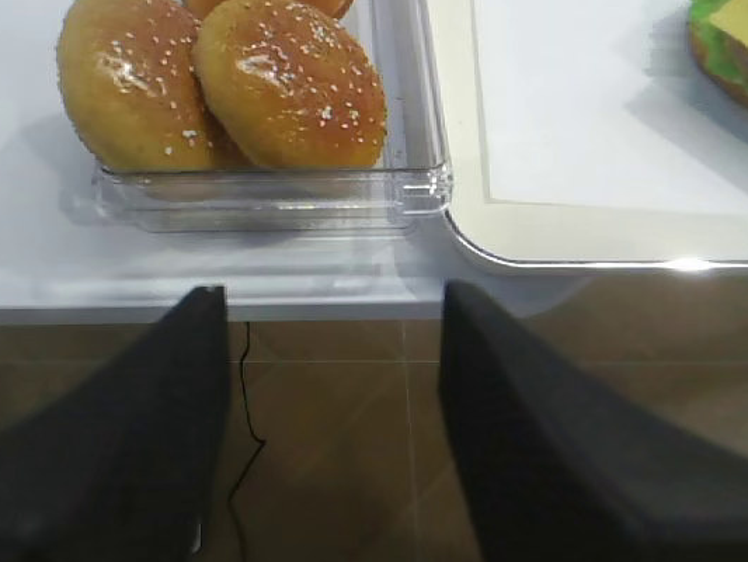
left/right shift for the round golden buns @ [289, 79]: Left by 1.4 centimeters.
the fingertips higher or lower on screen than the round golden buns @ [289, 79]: Lower.
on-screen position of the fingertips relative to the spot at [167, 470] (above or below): Above.
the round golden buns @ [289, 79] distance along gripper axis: 16.0 centimeters.
